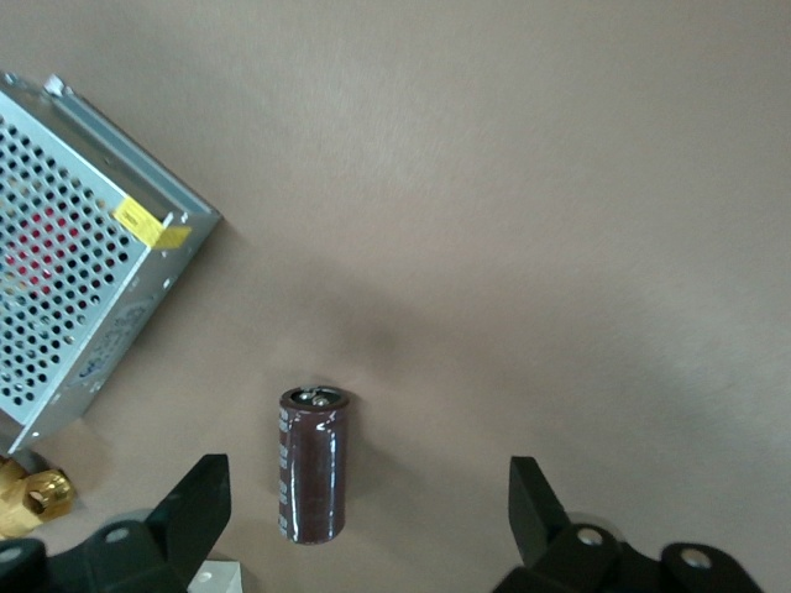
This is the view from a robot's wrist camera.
> How far from the brass fitting located at (32, 496) is the brown electrolytic capacitor located at (312, 466)?
[A] 9 cm
[B] 15 cm
B
> What is the maximum extent of the brown electrolytic capacitor?
[A] 3 cm
[B] 7 cm
[C] 14 cm
B
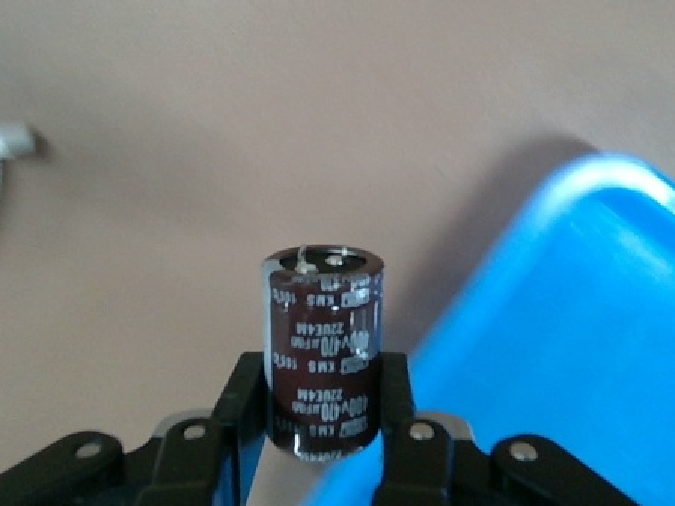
> What is the maximum extent of the upright brown electrolytic capacitor?
[A] 8 cm
[B] 5 cm
B
